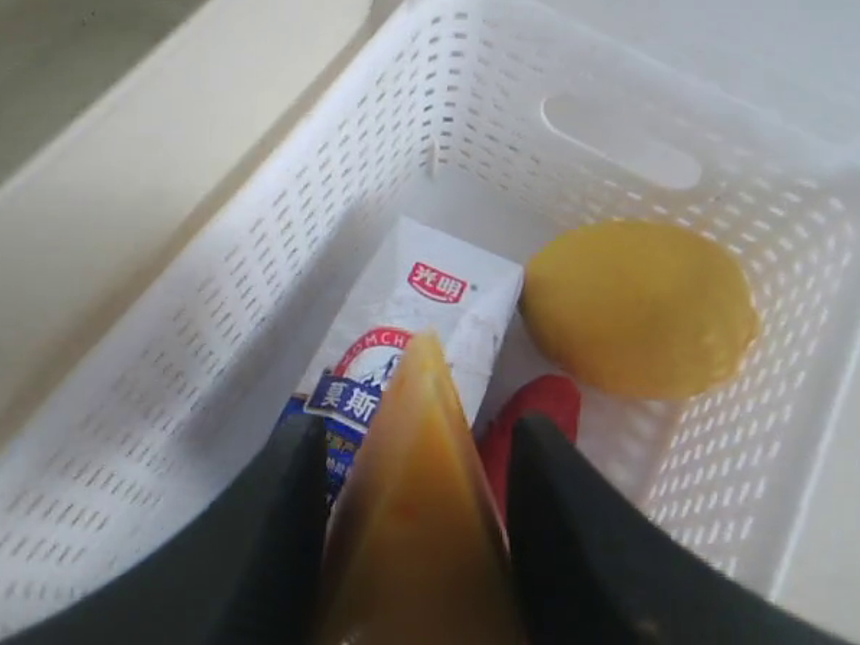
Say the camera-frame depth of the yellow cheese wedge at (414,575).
Around 89 mm.
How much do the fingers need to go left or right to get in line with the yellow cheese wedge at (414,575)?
About 2 mm to the left.
